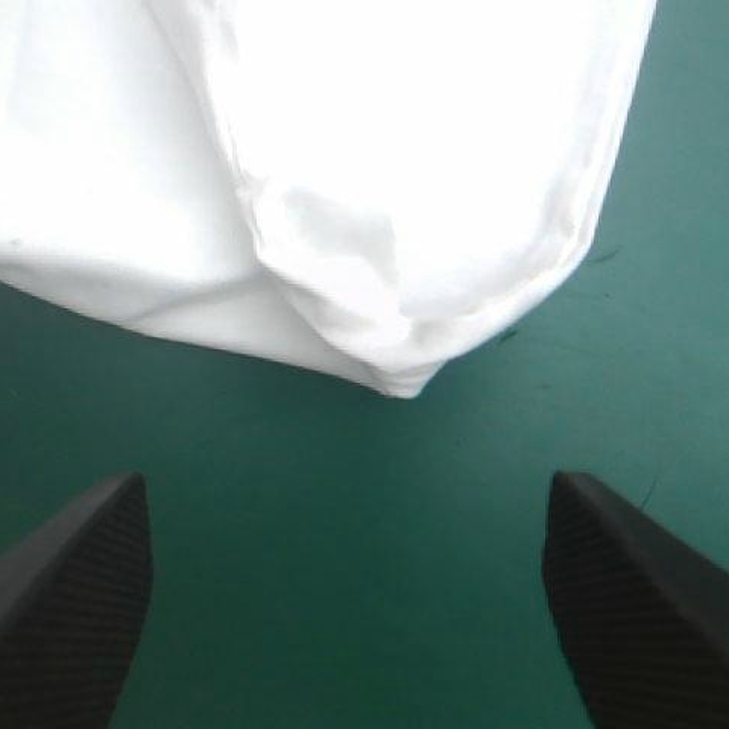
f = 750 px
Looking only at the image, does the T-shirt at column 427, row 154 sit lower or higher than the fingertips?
higher

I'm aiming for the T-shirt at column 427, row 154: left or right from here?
right

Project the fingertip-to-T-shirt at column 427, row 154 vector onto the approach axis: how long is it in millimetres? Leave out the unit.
97

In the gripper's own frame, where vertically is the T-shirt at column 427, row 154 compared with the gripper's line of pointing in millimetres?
47 up

